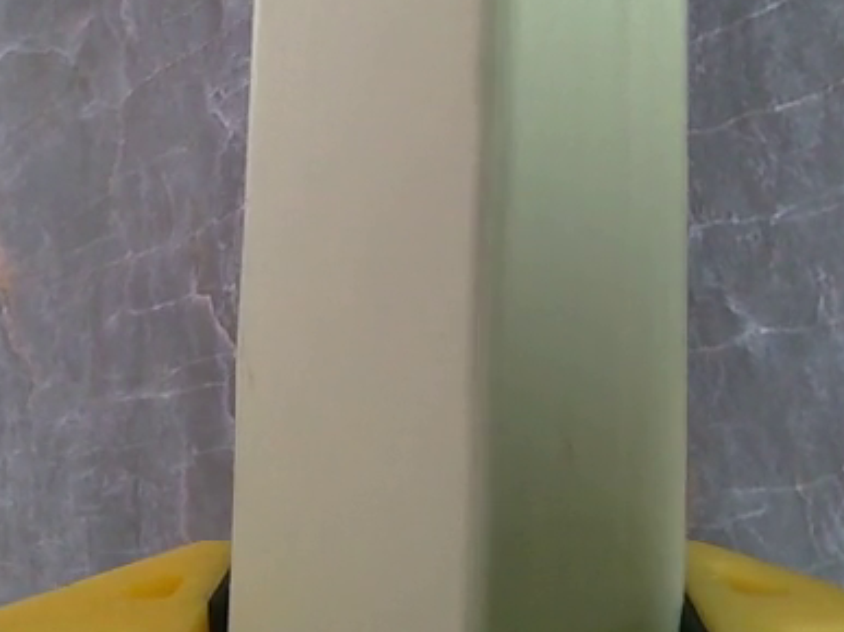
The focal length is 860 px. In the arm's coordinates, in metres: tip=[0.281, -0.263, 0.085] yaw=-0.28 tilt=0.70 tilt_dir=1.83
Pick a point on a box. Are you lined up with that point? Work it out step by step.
Box: pixel (465, 240)
Spot straight below the gripper: (445, 580)
Error right in the picture ≈ 0.014 m
Error up in the picture ≈ 0.032 m
Picture right, in the arm's axes = (cos(yaw), sin(yaw)) = (cos(-0.28), sin(-0.28)) = (0.961, -0.276)
Picture up, in the arm's axes = (-sin(yaw), cos(yaw)) = (0.276, 0.961)
Move = error right × picture right + error up × picture up = 0.014 × (0.961, -0.276) + 0.032 × (0.276, 0.961) = (0.022, 0.027) m
Goal = tip + move = (0.281, -0.263) + (0.022, 0.027) = (0.303, -0.236) m
Length of the move = √(0.022² + 0.027²) = 0.035 m
Lined up (within 0.02 m)? 0.035 ≥ 0.02, so no
